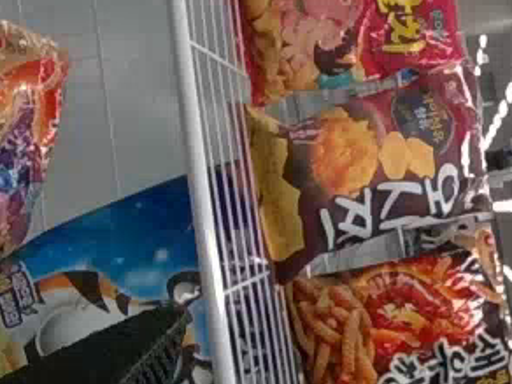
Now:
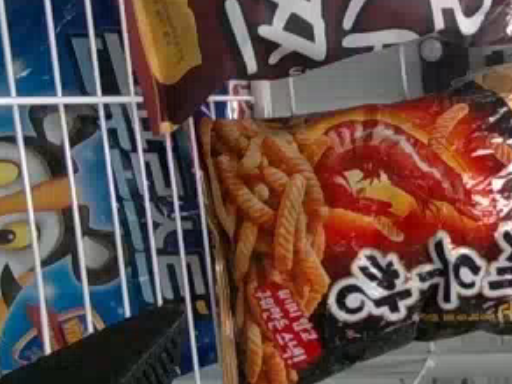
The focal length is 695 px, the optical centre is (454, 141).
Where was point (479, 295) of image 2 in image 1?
[465, 376]
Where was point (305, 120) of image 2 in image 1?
[351, 274]
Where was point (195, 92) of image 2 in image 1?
[297, 264]
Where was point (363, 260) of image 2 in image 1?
[396, 361]
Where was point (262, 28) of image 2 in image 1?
[340, 224]
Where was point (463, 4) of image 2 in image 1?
[444, 196]
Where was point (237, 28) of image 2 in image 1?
[326, 226]
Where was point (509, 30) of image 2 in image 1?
[466, 206]
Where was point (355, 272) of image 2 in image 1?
[391, 369]
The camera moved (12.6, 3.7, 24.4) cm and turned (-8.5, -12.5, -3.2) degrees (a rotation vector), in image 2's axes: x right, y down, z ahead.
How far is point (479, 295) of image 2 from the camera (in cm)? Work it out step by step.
Match in image 1: (465, 376)
Lens distortion: small
Corrected for the turn = (465, 376) rotated by (8.5, 12.5, 3.2) degrees = (606, 274)
Disparity in x = 606 - 479 = 127 px
Pixels from centre = 606 - 454 = 152 px
Depth = (focal length * move right - pixels from centre * move ahead) / disparity = (695 * 12.6 - 152 * 24.4) / 127 = (8757 - 3708.8) / 127 = 5048.2 / 127 = 39.7 cm
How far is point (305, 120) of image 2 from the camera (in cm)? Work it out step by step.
Match in image 1: (351, 274)
Lens distortion: small
Corrected for the turn = (351, 274) rotated by (8.5, 12.5, 3.2) degrees = (500, 167)
Disparity in x = 500 - 305 = 195 px
Pixels from centre = 500 - 454 = 46 px
Depth = (focal length * move right - pixels from centre * move ahead) / disparity = (695 * 12.6 - 46 * 24.4) / 195 = (8757 - 1122.4) / 195 = 7634.6 / 195 = 39.2 cm
